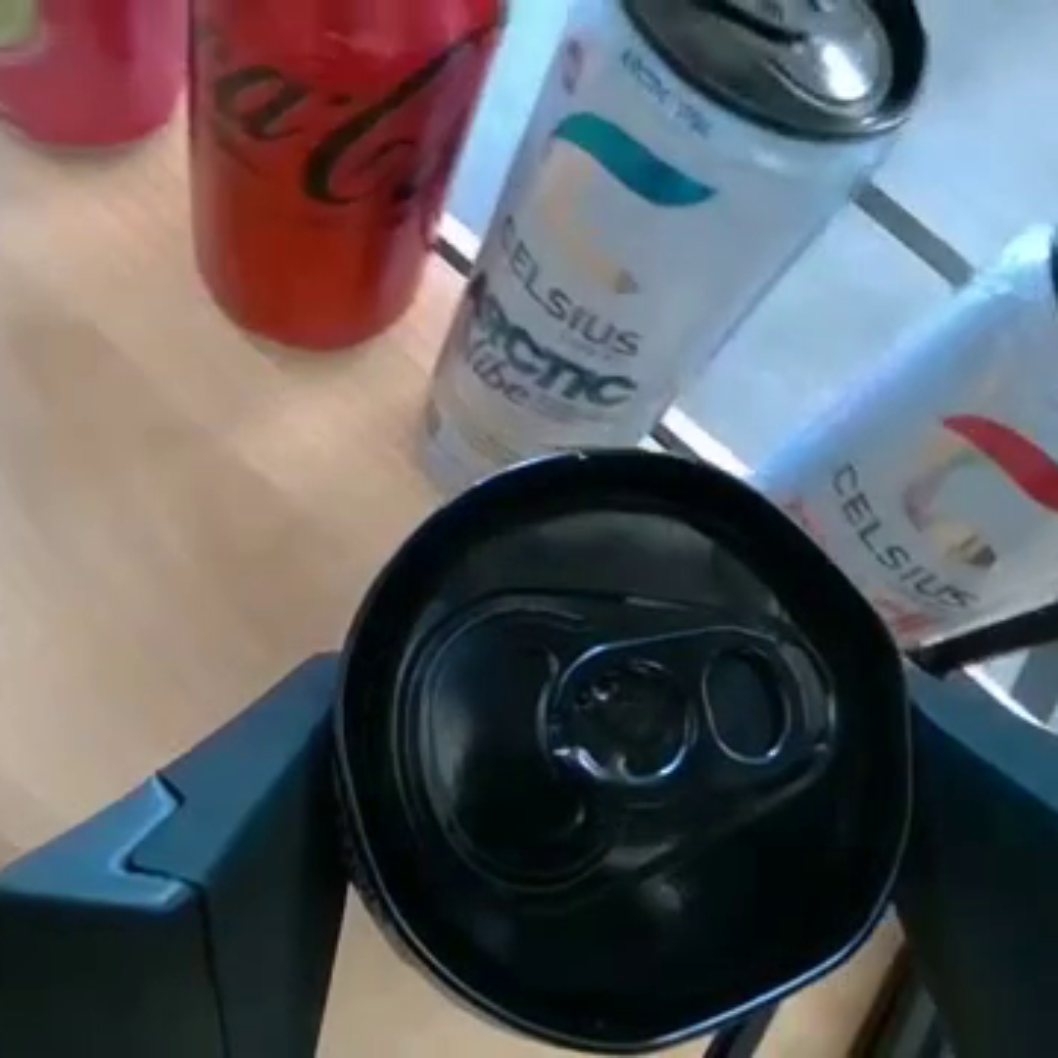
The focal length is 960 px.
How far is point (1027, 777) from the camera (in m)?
0.074
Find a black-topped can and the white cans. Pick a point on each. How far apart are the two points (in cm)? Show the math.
Black-topped can: at (615, 747), depth ≈ 9.0 cm
White cans: at (653, 218), depth ≈ 15.3 cm
Difference in the image plane ≈ 7.2 cm
Depth difference = 15.3 − 9.0 = 6.3 cm
Distance = √(difference in the image plane² + depth difference²) = √(7.2² + 6.3²) = 9.6 cm
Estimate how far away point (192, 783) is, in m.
0.072
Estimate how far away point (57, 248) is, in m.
0.269
